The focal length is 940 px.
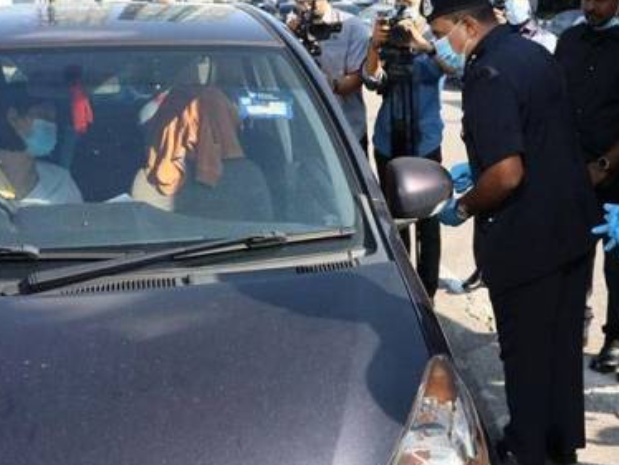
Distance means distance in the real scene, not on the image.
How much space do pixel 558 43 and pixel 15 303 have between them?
10.4ft

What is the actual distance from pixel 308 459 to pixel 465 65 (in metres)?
1.82

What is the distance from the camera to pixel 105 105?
8.64ft

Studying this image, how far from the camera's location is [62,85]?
2643 mm

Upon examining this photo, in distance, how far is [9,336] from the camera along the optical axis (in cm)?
190

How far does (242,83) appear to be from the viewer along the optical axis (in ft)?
8.88

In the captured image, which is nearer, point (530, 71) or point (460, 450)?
point (460, 450)

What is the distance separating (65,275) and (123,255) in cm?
17

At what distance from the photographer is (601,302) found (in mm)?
5246

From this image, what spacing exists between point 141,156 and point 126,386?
0.94m

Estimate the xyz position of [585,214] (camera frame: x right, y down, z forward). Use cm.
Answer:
(90, -6, 312)

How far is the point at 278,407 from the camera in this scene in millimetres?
1732

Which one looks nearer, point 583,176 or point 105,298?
point 105,298

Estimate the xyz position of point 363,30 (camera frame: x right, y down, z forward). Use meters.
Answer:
(0.31, -1.18, 5.57)

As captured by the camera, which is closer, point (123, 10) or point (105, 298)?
point (105, 298)

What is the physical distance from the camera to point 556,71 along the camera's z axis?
302 centimetres

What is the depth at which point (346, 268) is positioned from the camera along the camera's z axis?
2215 millimetres

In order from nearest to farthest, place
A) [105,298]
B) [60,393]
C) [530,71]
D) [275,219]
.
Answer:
[60,393], [105,298], [275,219], [530,71]

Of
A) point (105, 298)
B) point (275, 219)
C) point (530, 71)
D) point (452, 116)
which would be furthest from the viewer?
point (452, 116)

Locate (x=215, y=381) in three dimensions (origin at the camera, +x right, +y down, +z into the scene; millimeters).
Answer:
(-179, 284, 1790)

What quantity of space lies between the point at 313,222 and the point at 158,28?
2.86 feet

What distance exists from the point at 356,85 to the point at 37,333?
353 cm

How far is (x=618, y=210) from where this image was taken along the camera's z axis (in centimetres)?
307
